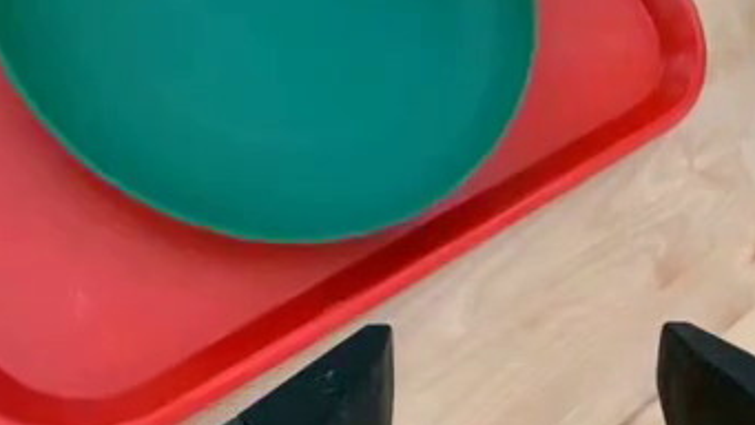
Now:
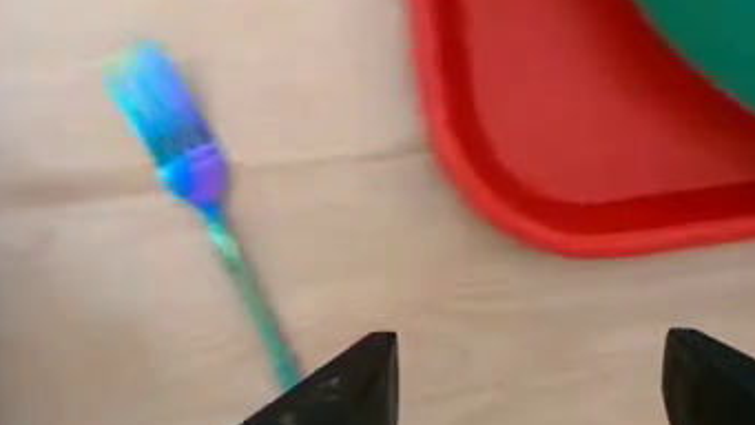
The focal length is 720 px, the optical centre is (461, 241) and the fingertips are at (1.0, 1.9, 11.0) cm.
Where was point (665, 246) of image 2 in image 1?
[214, 397]
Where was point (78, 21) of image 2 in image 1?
out of view
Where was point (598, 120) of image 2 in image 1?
[114, 308]
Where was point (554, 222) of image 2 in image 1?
[103, 420]
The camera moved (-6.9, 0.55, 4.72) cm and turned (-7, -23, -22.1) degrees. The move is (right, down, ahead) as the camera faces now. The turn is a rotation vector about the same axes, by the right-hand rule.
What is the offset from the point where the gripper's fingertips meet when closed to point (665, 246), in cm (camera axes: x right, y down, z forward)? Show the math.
In image 1: (214, 397)
Lens distortion: small
With the camera's turn undone = (214, 397) rotated by (7, 23, 22.1) degrees = (486, 258)
Disparity in x = 486 − 665 = -179 px
Pixels from centre = 486 − 461 = 25 px
Depth = (focal length × move right − pixels from centre × move ahead) / disparity = (720 × (-6.9) − 25 × 4.72) / (-179) = (-4968 − 118) / (-179) = -5086 / (-179) = 28.4 cm
Right of the camera = (x − centre x) × depth / focal length = (665 − 461) × 28.4 / 720 = 8.0 cm
Down from the camera = (y − centre y) × depth / focal length = (246 − 241) × 28.4 / 720 = 0.2 cm
Offset = (right, down, depth) − fingertips = (8.0, 0.2, 28.4) − (1.0, 1.9, 11.0) = (7.0, -1.7, 17.4) cm
Would the fingertips close on that exact spot? no
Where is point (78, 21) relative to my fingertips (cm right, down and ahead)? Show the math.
In image 1: out of view, so can't triangulate
Depth ≈ 27.6 cm
Right of the camera ≈ -14.9 cm
Down from the camera ≈ -8.6 cm
Offset = (right, down, depth) − fingertips = (-14.9, -8.6, 27.6) − (1.0, 1.9, 11.0) = (-15.9, -10.5, 16.6) cm
Would the fingertips close on that exact spot? no
